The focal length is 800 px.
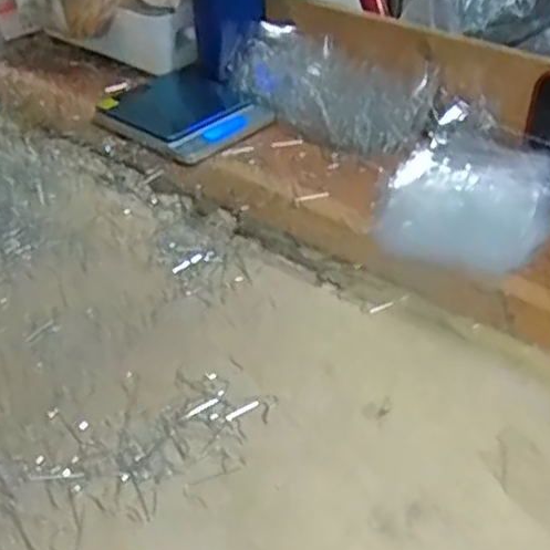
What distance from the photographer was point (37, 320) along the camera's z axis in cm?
51.5

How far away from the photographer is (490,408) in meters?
0.450

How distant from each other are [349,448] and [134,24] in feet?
1.627

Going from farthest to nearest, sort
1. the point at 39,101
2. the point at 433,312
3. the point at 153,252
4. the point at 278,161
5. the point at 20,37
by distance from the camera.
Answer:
the point at 20,37 → the point at 39,101 → the point at 278,161 → the point at 153,252 → the point at 433,312

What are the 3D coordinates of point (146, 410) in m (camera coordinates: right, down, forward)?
(-0.072, 0.076, 0.450)

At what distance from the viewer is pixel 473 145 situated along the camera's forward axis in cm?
61.2

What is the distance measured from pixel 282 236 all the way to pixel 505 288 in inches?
6.26

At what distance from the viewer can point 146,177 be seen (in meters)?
0.642

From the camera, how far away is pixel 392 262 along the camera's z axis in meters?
0.551

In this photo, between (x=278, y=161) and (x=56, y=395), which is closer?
(x=56, y=395)

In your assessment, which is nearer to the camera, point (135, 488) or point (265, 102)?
point (135, 488)

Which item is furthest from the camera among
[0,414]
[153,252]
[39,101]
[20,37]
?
[20,37]

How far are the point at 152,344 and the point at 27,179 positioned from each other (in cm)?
22.0

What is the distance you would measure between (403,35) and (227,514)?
438mm

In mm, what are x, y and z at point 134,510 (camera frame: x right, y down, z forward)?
(-70, 118, 400)

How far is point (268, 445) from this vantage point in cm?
42.7

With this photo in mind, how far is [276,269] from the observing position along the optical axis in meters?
0.548

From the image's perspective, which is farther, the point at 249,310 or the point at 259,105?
the point at 259,105

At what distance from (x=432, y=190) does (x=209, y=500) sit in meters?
0.300

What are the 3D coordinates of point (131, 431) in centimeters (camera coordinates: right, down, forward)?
(-7.9, 8.6, 43.9)

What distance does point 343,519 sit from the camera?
1.278ft

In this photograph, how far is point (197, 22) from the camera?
0.747 meters

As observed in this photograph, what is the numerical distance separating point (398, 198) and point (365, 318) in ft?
0.408
